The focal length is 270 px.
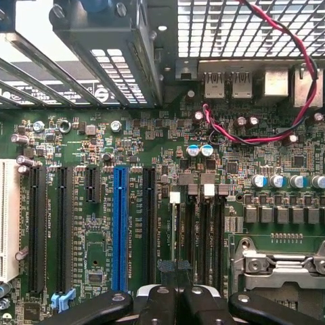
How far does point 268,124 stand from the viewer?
18.8 cm

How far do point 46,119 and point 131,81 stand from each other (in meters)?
0.095

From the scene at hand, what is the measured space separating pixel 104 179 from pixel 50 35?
0.115 m

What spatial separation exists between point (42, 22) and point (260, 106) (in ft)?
0.483

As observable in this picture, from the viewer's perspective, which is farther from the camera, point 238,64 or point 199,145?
point 199,145

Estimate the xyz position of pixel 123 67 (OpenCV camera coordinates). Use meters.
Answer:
(-0.017, -0.042, 0.117)

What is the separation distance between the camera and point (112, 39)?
0.091m

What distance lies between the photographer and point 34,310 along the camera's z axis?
19.4 centimetres

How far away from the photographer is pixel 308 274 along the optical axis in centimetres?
17.5

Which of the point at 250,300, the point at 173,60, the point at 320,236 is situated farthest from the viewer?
the point at 320,236

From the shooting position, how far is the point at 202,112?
7.51 inches

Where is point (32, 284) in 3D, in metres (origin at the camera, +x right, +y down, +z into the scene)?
(-0.092, 0.086, 0.186)

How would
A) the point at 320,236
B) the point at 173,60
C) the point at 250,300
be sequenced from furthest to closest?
the point at 320,236
the point at 173,60
the point at 250,300

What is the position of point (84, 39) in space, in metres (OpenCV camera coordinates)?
(-0.027, -0.042, 0.091)

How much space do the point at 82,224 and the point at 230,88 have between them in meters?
0.142

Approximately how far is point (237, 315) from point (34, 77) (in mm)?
137

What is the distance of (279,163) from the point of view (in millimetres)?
186

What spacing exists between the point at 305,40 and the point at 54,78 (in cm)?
12.8

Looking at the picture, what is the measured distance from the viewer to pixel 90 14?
84 mm

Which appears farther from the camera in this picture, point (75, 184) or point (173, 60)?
point (75, 184)

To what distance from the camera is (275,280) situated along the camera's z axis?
0.578ft

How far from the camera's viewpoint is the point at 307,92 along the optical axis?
0.519 feet

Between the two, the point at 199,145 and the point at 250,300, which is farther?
the point at 199,145
